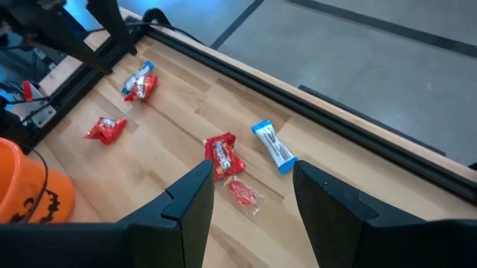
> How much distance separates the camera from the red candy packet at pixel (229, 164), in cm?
38.4 cm
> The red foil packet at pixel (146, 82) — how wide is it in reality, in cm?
3.8 cm
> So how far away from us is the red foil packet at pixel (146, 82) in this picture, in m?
0.509 m
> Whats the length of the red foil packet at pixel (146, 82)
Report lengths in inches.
2.7 in
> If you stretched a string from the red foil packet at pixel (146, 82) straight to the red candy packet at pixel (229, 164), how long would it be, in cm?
26.7 cm
